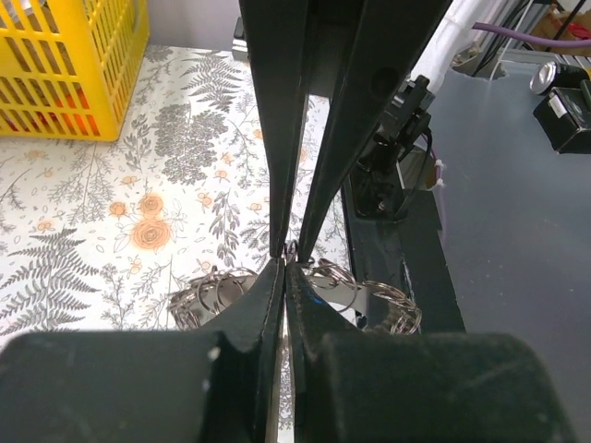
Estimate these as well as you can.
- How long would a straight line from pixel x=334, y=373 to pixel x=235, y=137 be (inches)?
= 20.3
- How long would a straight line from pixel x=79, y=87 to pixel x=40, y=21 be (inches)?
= 3.3
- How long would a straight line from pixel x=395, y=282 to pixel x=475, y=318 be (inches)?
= 3.9
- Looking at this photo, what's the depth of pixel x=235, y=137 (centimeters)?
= 52.1
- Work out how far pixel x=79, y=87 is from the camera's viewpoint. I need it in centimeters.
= 40.2
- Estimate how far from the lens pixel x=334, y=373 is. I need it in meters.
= 0.031
